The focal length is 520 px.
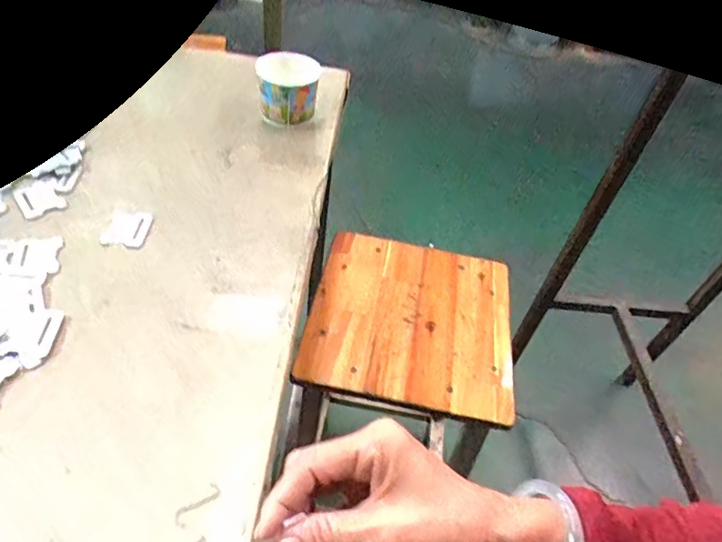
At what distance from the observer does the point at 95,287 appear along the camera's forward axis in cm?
51.8

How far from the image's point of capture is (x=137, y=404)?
1.460 feet

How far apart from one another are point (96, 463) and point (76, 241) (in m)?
0.262

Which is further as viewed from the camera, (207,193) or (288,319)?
(207,193)

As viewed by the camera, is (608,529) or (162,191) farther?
(162,191)

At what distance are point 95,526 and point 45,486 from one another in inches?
2.15

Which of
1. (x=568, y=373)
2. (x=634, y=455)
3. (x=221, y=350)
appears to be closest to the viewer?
(x=221, y=350)

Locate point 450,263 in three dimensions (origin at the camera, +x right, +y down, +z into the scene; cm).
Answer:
(14.4, -1.2, 83.6)

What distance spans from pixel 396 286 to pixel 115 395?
1.463 ft

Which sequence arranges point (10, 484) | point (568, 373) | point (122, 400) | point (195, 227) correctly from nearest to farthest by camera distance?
1. point (10, 484)
2. point (122, 400)
3. point (195, 227)
4. point (568, 373)

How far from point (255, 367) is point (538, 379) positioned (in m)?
1.279

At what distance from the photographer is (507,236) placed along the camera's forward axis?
1.122m

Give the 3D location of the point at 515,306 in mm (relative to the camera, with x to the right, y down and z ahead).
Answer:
(406, 95, 1369)

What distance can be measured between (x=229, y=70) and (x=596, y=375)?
1240 mm

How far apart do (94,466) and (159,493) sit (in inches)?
2.30

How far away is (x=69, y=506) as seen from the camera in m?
0.384

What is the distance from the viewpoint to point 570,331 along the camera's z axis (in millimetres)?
1415

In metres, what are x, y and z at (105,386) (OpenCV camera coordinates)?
(-0.223, 0.100, 0.452)

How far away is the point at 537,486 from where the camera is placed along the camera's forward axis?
303mm

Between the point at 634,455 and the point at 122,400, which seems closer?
the point at 122,400

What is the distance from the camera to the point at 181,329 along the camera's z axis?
0.502 m

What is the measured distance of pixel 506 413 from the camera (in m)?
0.669

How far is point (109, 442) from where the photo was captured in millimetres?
421
